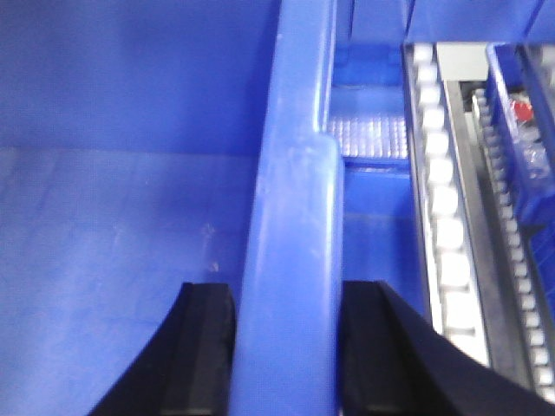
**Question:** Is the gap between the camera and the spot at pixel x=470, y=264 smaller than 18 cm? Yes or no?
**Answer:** no

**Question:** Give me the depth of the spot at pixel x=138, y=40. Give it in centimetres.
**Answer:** Roughly 22.8 cm from the viewpoint.

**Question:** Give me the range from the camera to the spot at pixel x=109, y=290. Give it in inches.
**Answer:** Estimated at 10.8 in.

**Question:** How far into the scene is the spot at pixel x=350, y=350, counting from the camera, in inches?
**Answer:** About 3.5 in from the camera.

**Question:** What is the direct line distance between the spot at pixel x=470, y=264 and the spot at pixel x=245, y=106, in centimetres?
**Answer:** 23.1 cm or so.

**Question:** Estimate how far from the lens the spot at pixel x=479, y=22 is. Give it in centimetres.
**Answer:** 49.7 cm.

